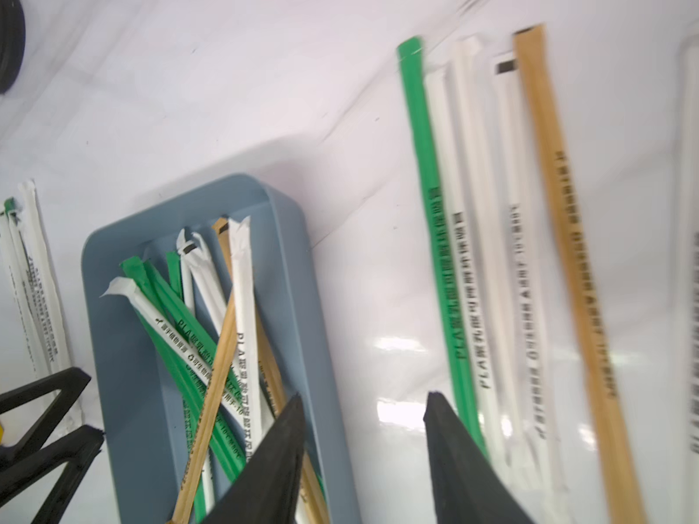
Please tell me the depth of point (144, 508) as seen from the camera. [cm] Spell it out. -> Twenty-four centimetres.
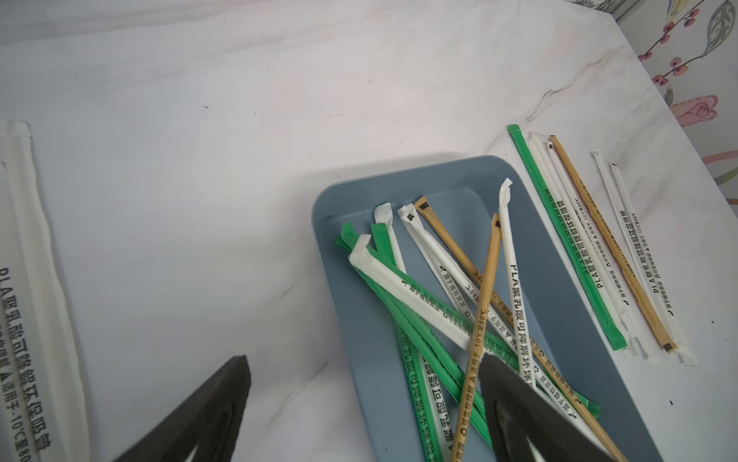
Please tell me the depth of point (362, 166) as seen from the camera. [cm] Spell it out. -> Twenty-three centimetres.
